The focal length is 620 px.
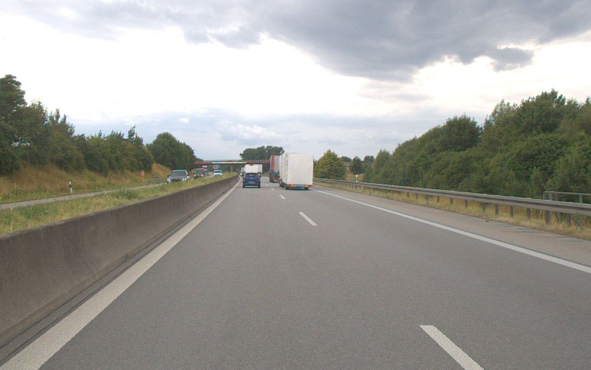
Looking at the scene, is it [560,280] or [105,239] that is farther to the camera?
[105,239]

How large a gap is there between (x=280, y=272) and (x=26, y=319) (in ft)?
13.9

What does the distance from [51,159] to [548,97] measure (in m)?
60.6

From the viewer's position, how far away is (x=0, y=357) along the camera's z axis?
5.02m

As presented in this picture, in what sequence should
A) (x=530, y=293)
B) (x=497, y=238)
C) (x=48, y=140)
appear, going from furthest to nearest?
(x=48, y=140) → (x=497, y=238) → (x=530, y=293)

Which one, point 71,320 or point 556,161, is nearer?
point 71,320

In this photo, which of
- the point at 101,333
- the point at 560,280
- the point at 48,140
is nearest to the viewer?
the point at 101,333

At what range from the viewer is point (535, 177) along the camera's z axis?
55455mm

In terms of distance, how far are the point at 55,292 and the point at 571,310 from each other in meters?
5.76

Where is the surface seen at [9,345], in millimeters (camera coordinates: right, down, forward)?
(-2484, 1327, 5377)

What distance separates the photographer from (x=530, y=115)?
73924mm

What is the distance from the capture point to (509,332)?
20.1 feet

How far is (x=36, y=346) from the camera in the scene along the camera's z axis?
535 cm

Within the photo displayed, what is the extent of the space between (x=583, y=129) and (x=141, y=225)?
207 feet

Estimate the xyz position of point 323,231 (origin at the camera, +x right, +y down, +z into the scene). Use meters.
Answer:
(0.71, 1.13, 16.18)

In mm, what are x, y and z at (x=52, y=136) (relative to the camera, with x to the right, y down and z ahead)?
(-28486, -5401, 72208)

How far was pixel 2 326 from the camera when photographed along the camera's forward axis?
17.6 feet

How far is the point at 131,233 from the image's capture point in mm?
11722

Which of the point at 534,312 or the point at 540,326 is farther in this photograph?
the point at 534,312

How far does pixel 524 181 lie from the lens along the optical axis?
60719 millimetres

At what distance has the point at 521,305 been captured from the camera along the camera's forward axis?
24.2ft

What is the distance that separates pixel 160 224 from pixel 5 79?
4647 cm

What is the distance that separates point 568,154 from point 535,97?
23.1 m
